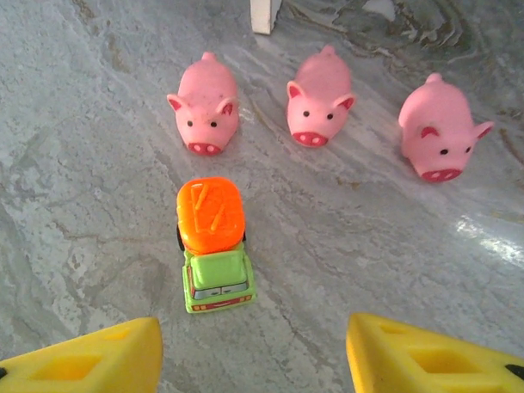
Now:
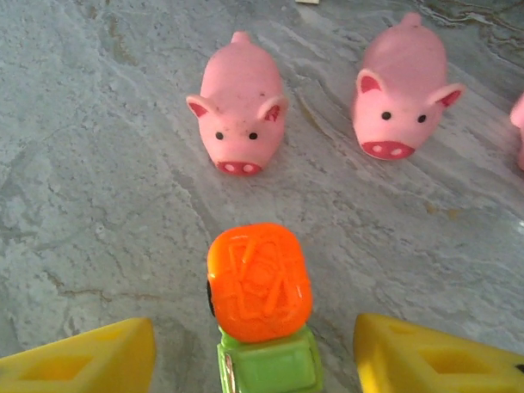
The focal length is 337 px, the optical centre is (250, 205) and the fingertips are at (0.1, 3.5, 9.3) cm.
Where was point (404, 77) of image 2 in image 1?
[318, 88]
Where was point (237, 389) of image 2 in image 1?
[193, 284]
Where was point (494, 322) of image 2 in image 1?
[377, 257]
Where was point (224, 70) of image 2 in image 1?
[194, 78]
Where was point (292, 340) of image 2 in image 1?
[230, 250]
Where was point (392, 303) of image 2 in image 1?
[309, 244]
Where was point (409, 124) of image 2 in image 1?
[322, 120]
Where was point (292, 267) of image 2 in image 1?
[232, 203]
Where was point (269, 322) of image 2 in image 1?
[214, 235]
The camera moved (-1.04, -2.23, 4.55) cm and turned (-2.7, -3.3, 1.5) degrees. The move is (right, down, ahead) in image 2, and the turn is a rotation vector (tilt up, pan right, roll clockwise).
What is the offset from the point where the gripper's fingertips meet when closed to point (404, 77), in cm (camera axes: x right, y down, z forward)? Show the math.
Same point in image 1: (318, 88)
Lens distortion: small
Corrected for the turn = (318, 88) rotated by (2.7, 3.3, -1.5) degrees = (336, 66)
Shift in x = 336 - 404 = -68 px
Pixels from centre = 336 - 250 = 86 px
Depth = (focal length * move right - pixels from centre * move ahead) / shift = (337 * (-1.04) - 86 * 4.55) / (-68) = (-350.48 - 391.3) / (-68) = -741.78 / (-68) = 10.9 cm
Right of the camera = (x - centre x) * depth / focal length = (404 - 250) * 10.9 / 337 = 5.0 cm
Down from the camera = (y - centre y) * depth / focal length = (77 - 205) * 10.9 / 337 = -4.1 cm
Offset = (right, down, depth) - fingertips = (5.0, -4.1, 10.9) - (0.1, 3.5, 9.3) = (4.9, -7.6, 1.6) cm
If I closed now, would that point be between the fingertips? no
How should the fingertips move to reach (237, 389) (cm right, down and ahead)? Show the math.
Same point in image 1: (193, 284)
Lens distortion: small
Corrected for the turn = (193, 284) rotated by (2.7, 3.3, -1.5) degrees = (215, 268)
Shift in y = 268 - 389 = -121 px
Pixels from centre = 268 - 205 = 63 px
Depth = (focal length * move down - pixels from centre * move ahead) / shift = (337 * (-2.23) - 63 * 4.55) / (-121) = (-751.51 - 286.65) / (-121) = -1038.16 / (-121) = 8.6 cm
Right of the camera = (x - centre x) * depth / focal length = (237 - 250) * 8.6 / 337 = -0.3 cm
Down from the camera = (y - centre y) * depth / focal length = (389 - 205) * 8.6 / 337 = 4.7 cm
Offset = (right, down, depth) - fingertips = (-0.3, 4.7, 8.6) - (0.1, 3.5, 9.3) = (-0.4, 1.2, -0.7) cm
If I closed now, would that point be between the fingertips? yes
